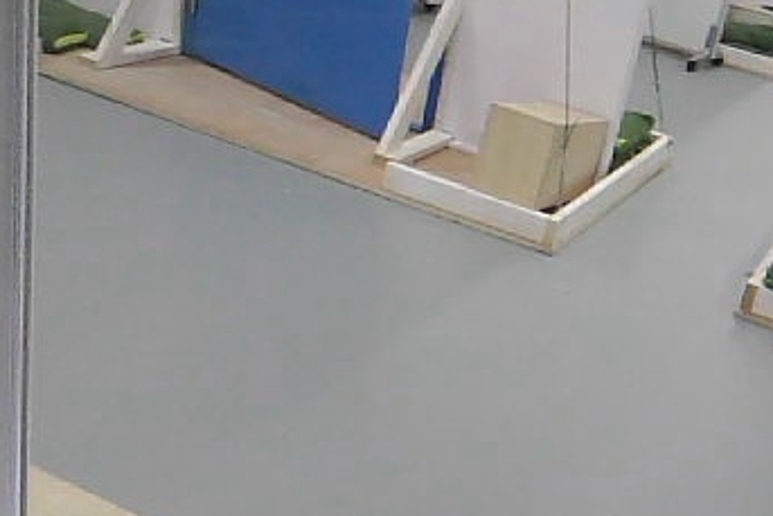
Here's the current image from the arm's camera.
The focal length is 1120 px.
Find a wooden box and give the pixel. (544, 154)
